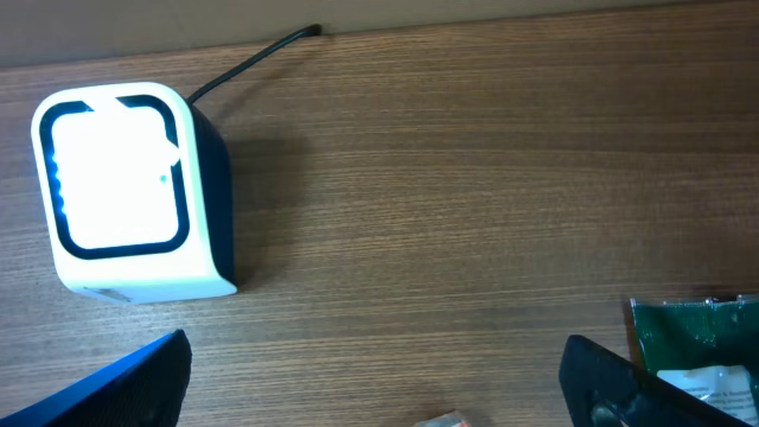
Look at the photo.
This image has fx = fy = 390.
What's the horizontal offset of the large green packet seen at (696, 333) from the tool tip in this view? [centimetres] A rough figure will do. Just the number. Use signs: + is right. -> 21
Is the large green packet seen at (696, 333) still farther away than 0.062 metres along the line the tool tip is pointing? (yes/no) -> yes
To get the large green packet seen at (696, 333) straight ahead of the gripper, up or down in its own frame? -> down
